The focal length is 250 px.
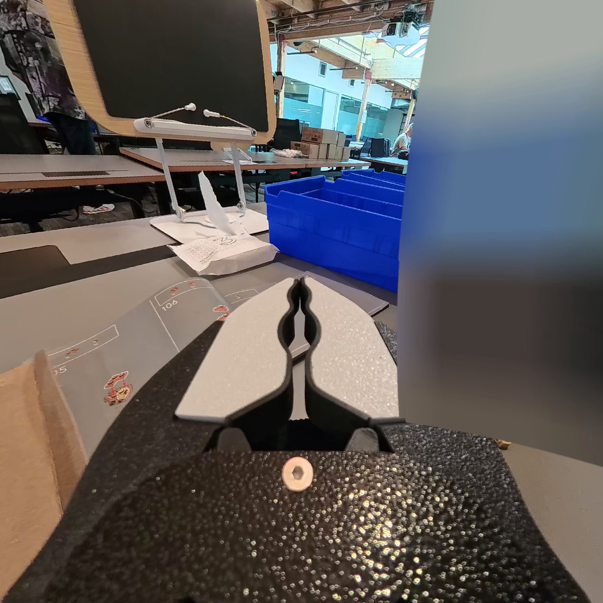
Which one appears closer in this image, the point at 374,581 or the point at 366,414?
the point at 374,581

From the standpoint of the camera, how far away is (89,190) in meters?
1.322

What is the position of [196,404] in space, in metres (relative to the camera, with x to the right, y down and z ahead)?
(-0.027, 0.027, 0.066)

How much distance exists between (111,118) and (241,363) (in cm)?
48.9

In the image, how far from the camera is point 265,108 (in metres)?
0.520

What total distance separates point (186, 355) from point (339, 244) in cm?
31.5

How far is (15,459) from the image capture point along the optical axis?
0.149 meters

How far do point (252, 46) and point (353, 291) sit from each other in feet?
1.662

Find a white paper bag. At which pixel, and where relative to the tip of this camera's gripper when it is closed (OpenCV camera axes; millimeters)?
[225,254], offset (-103, -53, 200)

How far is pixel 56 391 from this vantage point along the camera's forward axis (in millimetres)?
181

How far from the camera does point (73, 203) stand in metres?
1.313

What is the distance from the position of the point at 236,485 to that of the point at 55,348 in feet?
0.865

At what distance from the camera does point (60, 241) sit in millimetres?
381

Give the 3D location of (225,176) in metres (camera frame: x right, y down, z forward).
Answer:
(-0.548, -0.908, 1.835)

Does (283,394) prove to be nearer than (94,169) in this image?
Yes

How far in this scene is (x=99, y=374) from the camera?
0.194 m

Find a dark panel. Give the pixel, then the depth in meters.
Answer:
(182, 69), 0.412 meters

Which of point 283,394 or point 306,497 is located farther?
point 283,394

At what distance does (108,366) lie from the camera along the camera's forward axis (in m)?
0.199

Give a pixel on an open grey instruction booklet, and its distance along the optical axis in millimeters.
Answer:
(137, 326), 223 millimeters
